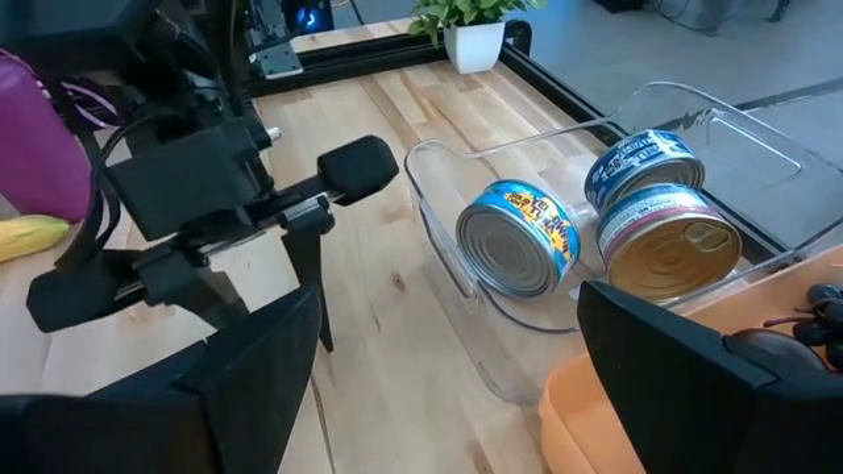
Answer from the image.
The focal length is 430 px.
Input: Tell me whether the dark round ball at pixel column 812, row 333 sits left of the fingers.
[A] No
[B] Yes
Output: A
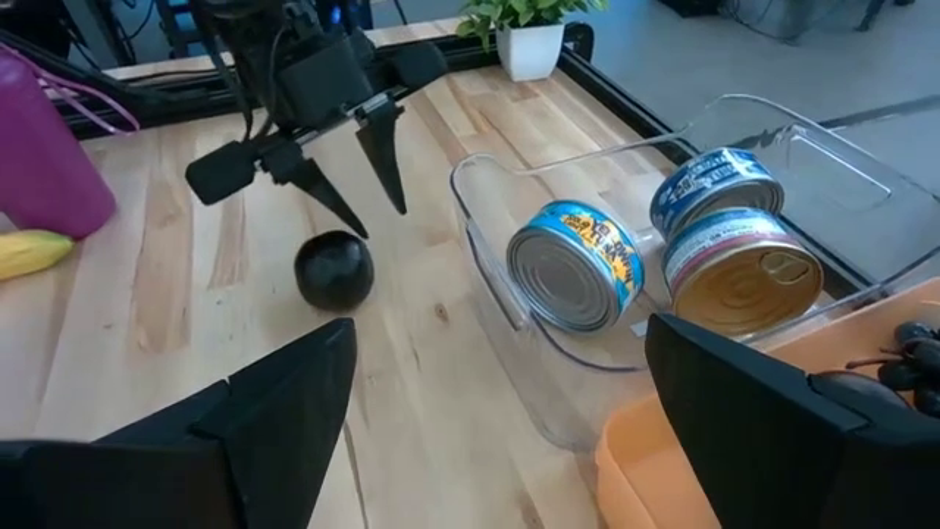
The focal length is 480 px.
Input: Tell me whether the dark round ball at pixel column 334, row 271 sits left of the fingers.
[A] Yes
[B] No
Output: A
